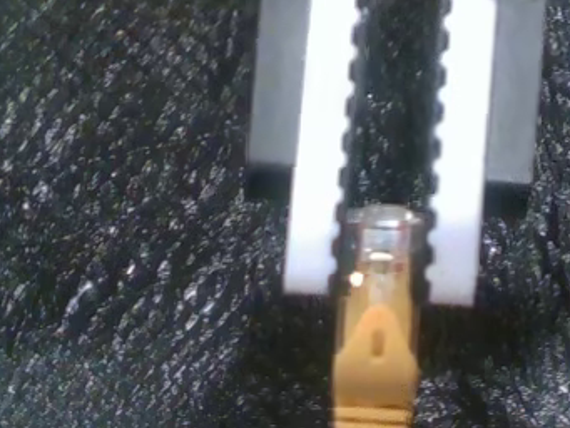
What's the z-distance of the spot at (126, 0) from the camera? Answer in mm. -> 457
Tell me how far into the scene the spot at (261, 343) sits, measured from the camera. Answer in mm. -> 416
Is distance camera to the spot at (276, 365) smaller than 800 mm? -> Yes
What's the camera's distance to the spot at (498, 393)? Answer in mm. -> 403
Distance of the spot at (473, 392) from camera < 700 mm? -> Yes
